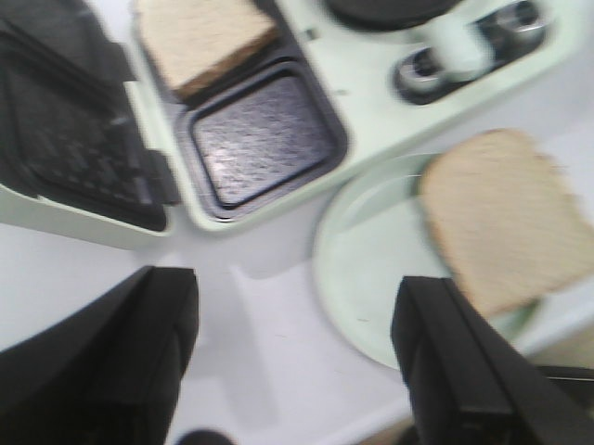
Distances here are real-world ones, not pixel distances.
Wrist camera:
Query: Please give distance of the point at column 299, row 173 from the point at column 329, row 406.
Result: 0.191 meters
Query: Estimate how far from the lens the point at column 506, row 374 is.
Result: 0.078 meters
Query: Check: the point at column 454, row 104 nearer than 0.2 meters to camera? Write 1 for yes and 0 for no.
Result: 0
